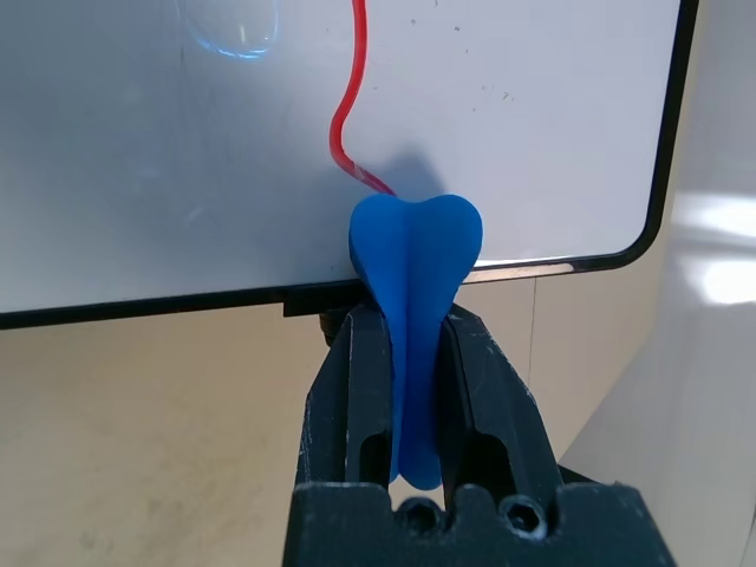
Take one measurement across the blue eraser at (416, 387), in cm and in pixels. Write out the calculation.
True size ≈ 6.7 cm
Edge pixels: (416, 203), (416, 487)
Size in pixels = 487 - 203 = 284 px
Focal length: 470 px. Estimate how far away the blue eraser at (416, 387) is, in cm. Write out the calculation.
Distance from the camera = focal length × true size / size in pixels = 470 × 6.7 / 284 = 11.1 cm
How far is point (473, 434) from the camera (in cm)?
8.0
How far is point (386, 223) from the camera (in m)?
0.109
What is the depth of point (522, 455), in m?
0.076
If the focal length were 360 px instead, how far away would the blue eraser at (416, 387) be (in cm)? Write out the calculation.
Distance from the camera = focal length × true size / size in pixels = 360 × 6.7 / 284 = 8.5 cm
